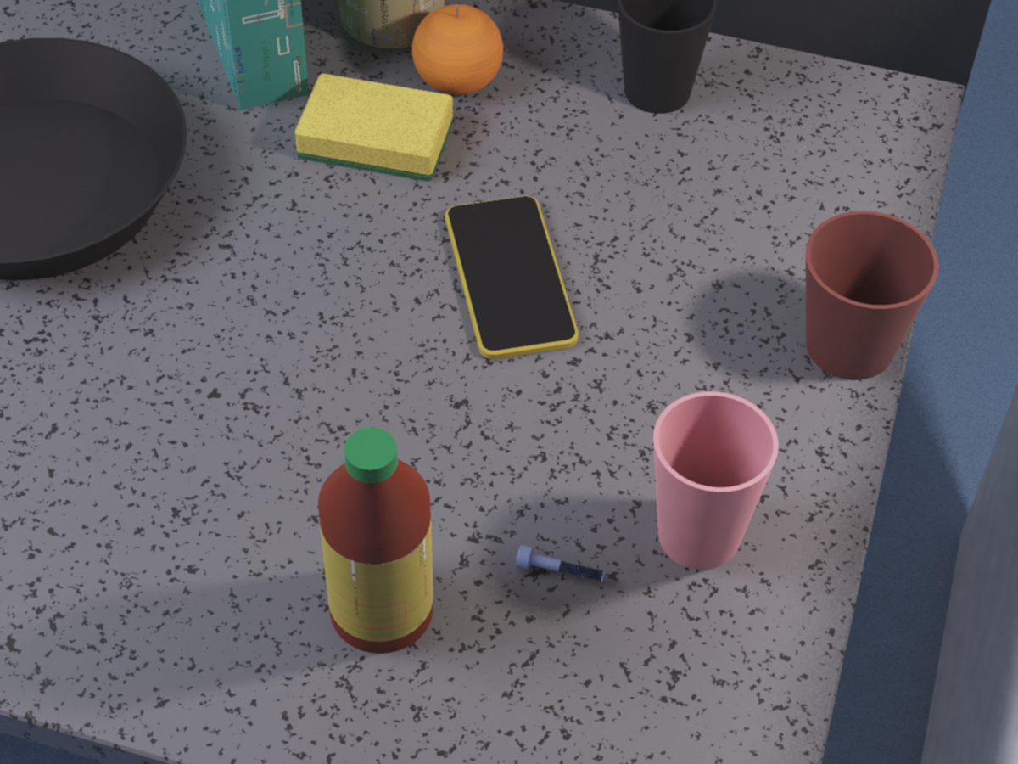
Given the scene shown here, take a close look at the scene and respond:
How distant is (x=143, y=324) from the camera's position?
132.3cm

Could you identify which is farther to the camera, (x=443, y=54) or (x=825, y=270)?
(x=443, y=54)

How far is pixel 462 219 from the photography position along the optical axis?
138.2 cm

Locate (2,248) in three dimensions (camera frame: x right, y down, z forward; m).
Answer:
(-0.375, -0.099, 1.361)

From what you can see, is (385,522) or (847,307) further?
(847,307)

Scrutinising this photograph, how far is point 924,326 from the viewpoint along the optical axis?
7.044 feet

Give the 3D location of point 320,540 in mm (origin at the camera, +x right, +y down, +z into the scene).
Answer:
(-124, 104, 1210)

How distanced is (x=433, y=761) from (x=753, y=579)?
244 millimetres

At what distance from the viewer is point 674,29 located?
1470 millimetres

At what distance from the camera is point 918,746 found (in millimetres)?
1807

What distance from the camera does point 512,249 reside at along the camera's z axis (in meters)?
1.364

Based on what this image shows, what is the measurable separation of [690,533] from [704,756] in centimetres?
14.0

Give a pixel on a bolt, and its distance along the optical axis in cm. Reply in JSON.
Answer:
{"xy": [555, 564], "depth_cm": 118.8}

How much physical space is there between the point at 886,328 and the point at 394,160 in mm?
402

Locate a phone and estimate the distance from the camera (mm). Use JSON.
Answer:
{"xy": [511, 278], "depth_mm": 1346}

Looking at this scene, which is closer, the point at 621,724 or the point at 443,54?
the point at 621,724

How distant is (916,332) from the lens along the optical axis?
2.141 m

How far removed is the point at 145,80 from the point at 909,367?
3.376 ft

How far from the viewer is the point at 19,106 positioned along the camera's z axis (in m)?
1.456
